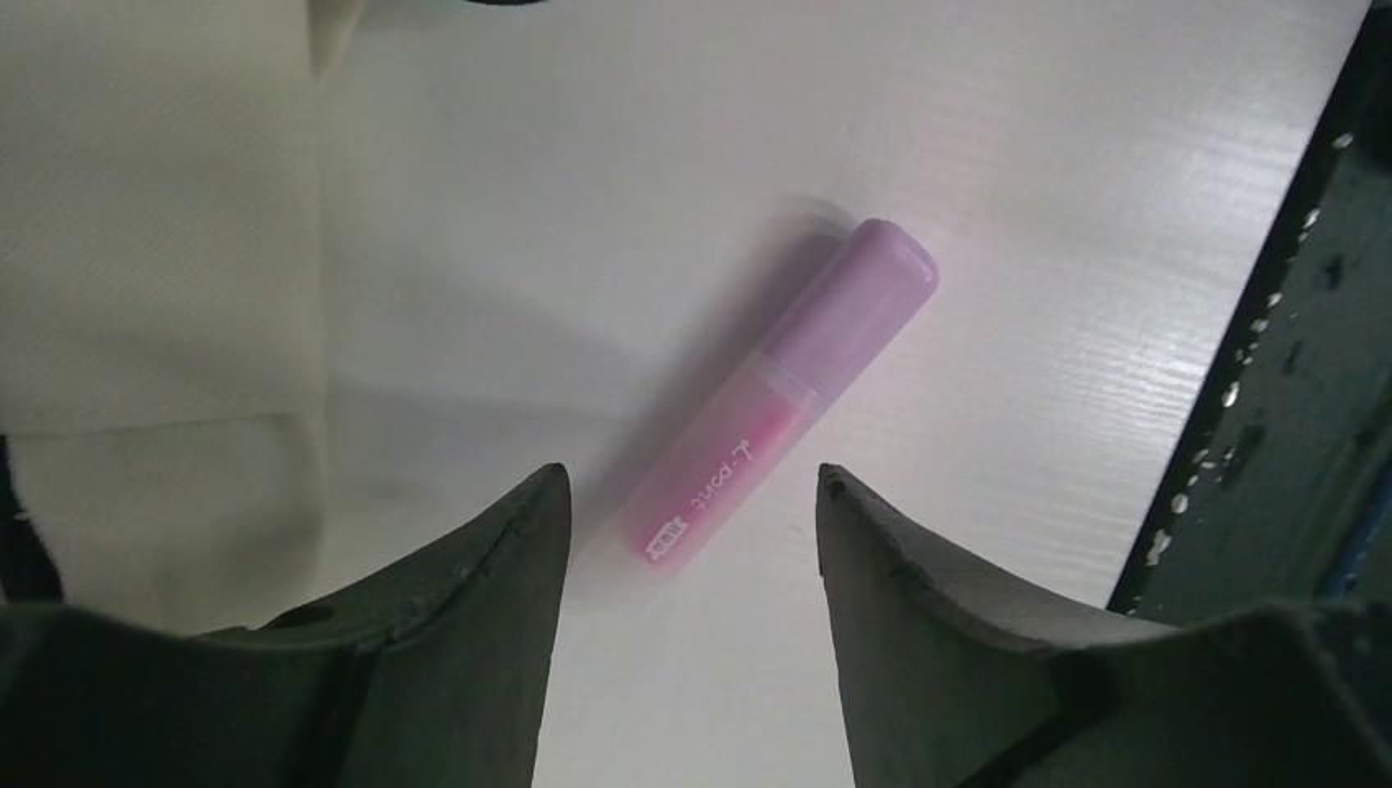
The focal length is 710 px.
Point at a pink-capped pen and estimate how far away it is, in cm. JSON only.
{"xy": [862, 299], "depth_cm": 16.0}
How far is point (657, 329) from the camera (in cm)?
17.5
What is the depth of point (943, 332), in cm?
18.3
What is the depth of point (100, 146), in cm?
11.7
